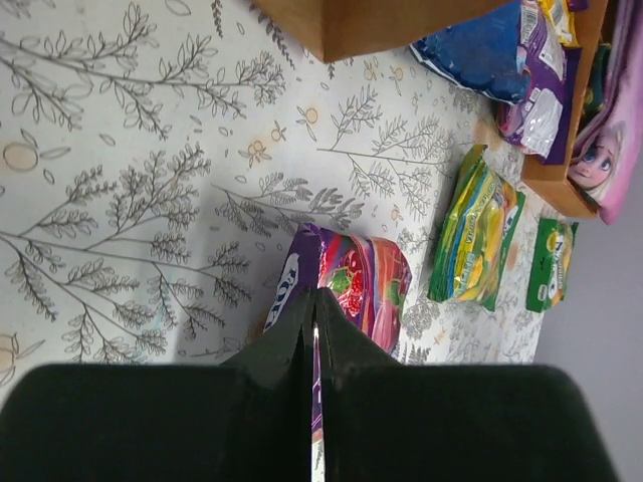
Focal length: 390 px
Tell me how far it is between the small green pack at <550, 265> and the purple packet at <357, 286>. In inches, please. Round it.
19 inches
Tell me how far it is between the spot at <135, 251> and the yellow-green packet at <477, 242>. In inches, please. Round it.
11 inches
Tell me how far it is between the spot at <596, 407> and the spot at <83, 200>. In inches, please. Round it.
33 inches
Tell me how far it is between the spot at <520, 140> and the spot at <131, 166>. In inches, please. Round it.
15 inches
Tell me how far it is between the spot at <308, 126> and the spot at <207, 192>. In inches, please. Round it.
3 inches
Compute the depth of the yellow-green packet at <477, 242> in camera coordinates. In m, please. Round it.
0.33 meters
